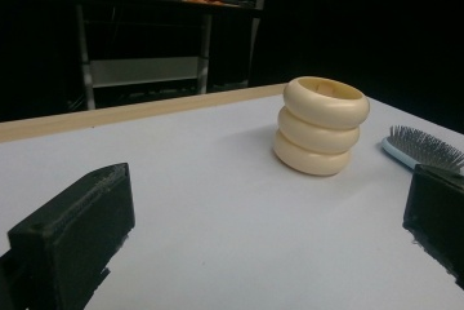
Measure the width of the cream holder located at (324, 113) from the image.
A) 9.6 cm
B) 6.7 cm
A
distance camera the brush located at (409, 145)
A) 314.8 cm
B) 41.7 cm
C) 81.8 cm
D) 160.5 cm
B
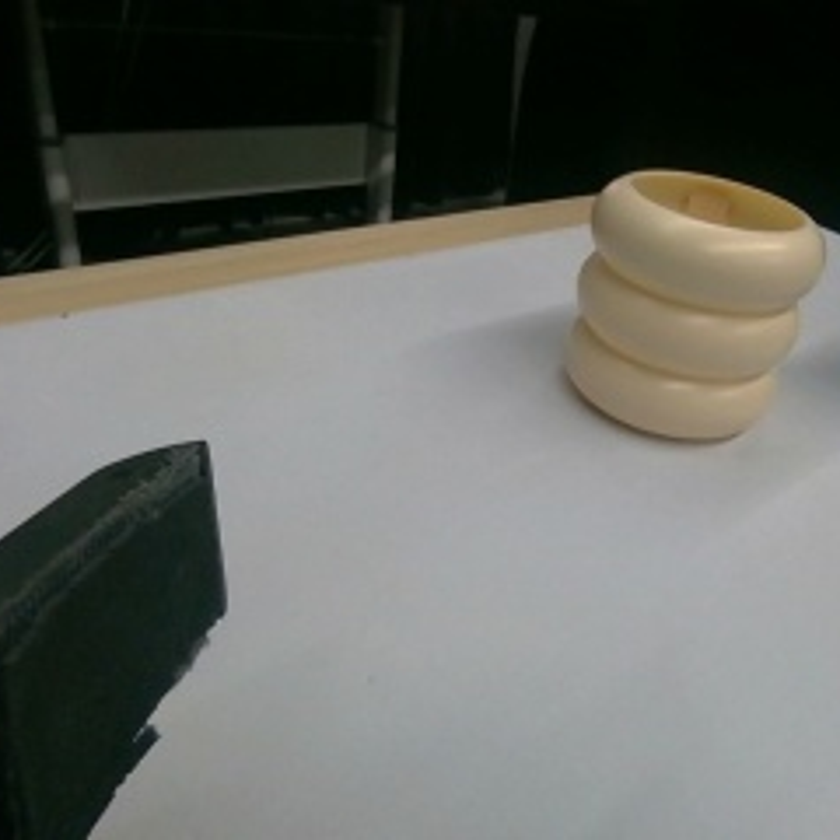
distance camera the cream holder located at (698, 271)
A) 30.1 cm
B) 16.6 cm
A
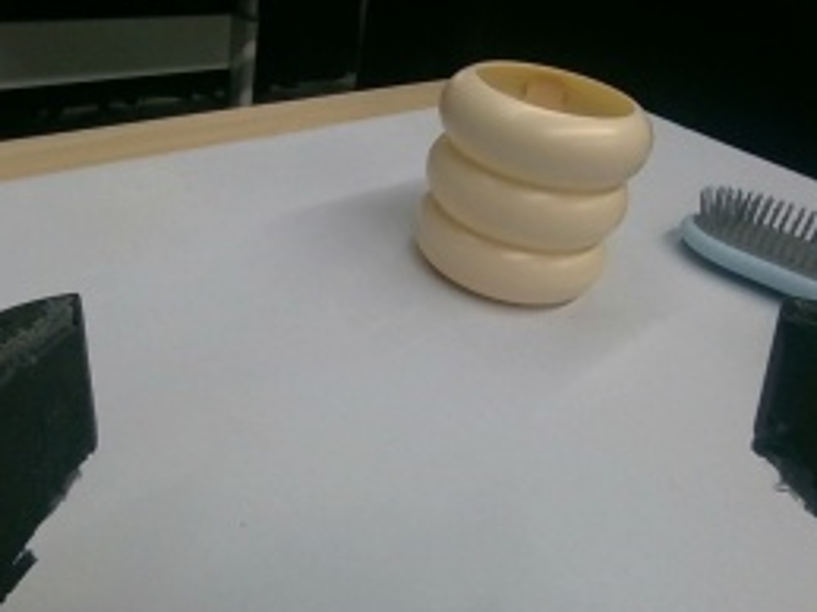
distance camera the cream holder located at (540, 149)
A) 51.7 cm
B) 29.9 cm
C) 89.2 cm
B
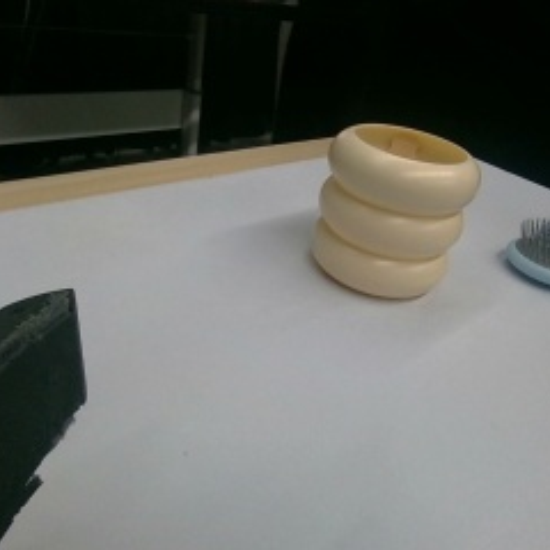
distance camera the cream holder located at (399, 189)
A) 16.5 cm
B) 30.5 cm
B
